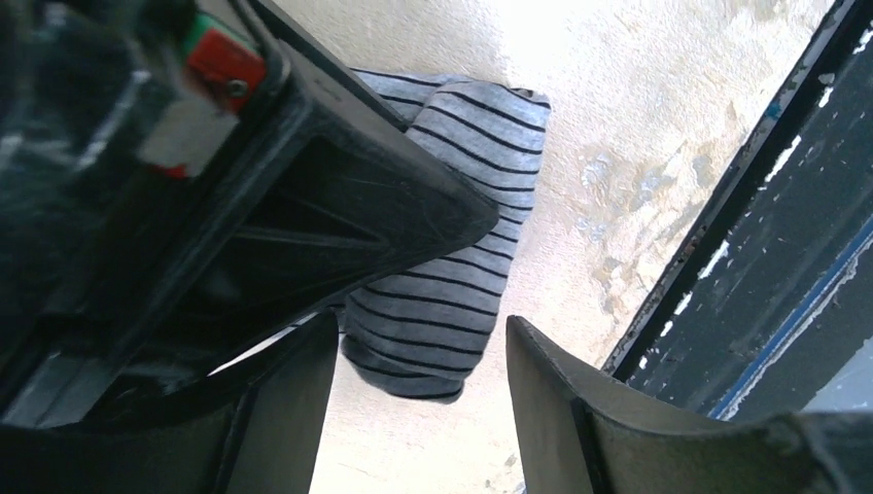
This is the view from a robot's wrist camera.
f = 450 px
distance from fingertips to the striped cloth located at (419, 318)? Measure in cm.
About 1.8 cm.
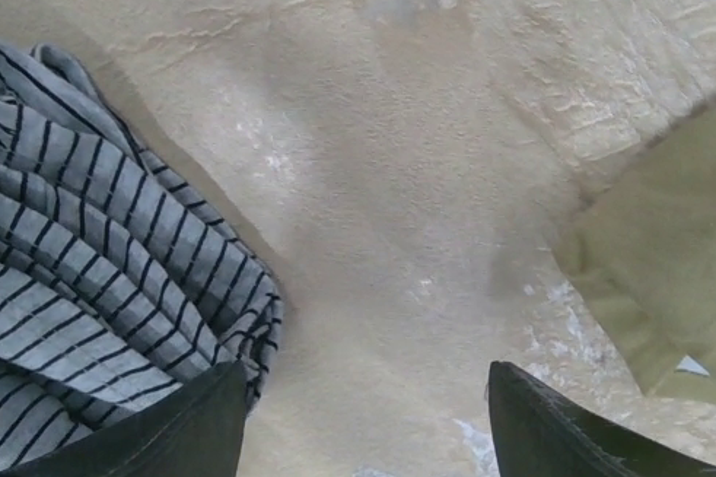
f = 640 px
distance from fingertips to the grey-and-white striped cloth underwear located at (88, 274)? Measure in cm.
About 6.8 cm.
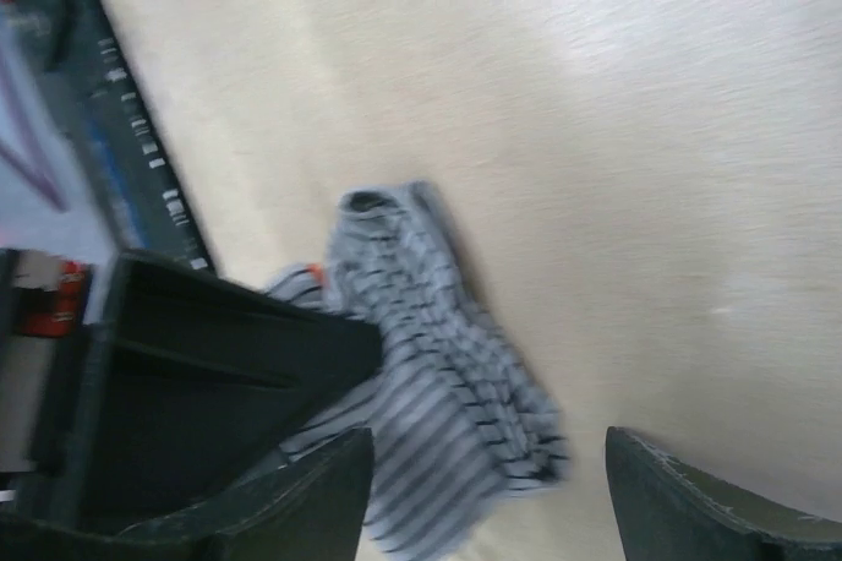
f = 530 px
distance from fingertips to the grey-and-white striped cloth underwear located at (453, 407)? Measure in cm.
About 2.2 cm.
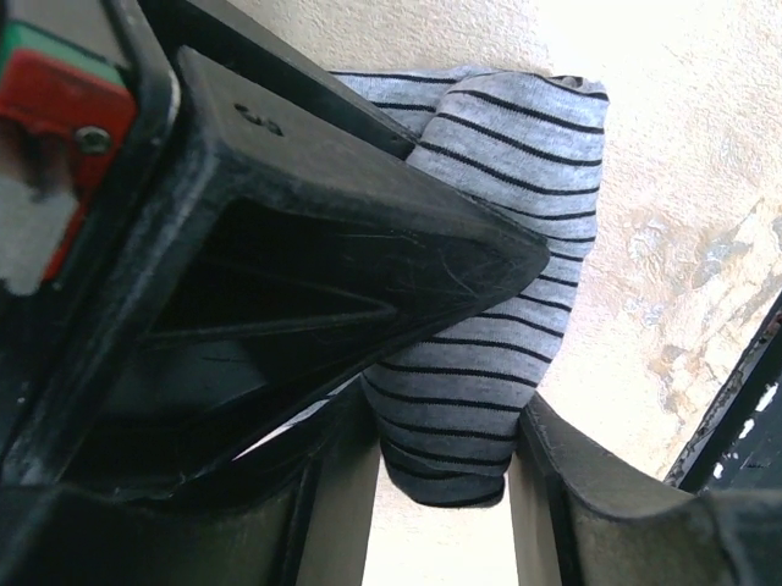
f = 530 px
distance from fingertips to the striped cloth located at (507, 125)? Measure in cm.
About 7.5 cm.
